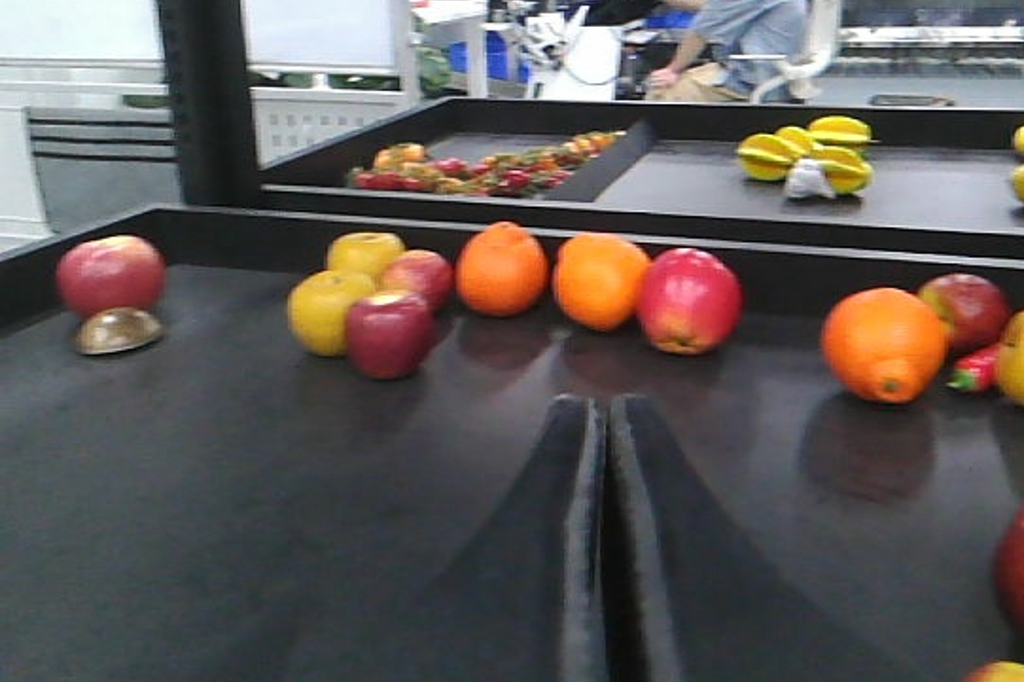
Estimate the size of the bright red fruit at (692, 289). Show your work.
Physical span ~ 9.5 cm
Edge pixels: (680, 352), (701, 250)
Span in pixels = sqrt((701 - 680)**2 + (352 - 250)**2) = 104 px
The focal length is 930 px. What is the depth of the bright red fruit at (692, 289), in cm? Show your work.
Depth = focal length * physical span / span in pixels = 930 * 9.5 / 104 = 85.0 cm
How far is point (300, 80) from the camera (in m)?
1.898
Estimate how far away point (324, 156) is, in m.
1.459
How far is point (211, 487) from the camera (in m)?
0.660
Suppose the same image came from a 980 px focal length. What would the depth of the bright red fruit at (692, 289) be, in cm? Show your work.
Depth = focal length * physical span / span in pixels = 980 * 9.5 / 104 = 89.5 cm
